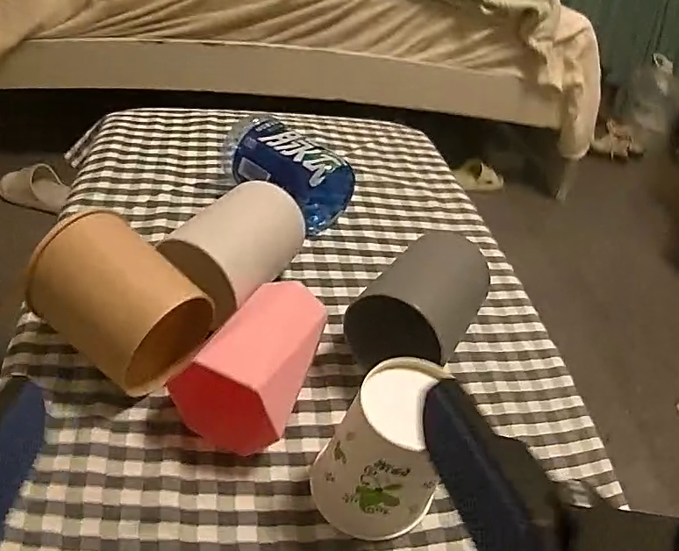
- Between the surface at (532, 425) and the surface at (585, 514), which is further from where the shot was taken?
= surface at (532, 425)
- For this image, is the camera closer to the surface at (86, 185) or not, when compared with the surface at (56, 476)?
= No
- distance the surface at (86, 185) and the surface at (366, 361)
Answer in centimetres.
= 29.9
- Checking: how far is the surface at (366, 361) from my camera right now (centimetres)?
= 35.6
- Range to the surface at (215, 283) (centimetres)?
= 32.0
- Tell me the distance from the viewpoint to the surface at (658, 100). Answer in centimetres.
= 222.7
